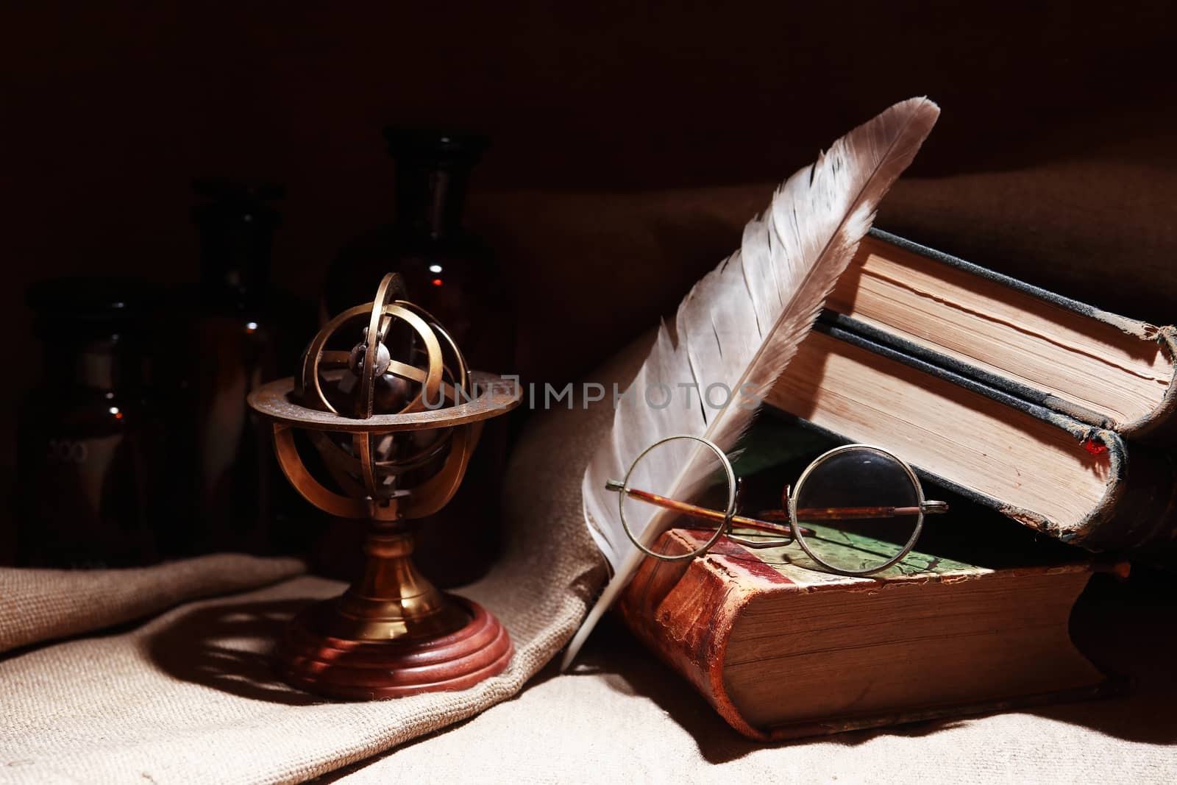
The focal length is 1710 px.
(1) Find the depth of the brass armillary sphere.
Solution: approx. 590mm
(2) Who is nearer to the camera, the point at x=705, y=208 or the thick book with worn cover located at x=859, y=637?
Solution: the thick book with worn cover located at x=859, y=637
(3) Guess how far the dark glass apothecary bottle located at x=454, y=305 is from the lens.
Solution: approx. 660mm
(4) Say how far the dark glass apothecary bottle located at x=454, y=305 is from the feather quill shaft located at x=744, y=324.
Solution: approx. 117mm
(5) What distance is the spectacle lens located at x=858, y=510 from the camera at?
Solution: approx. 586mm
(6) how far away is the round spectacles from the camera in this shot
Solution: approx. 589mm
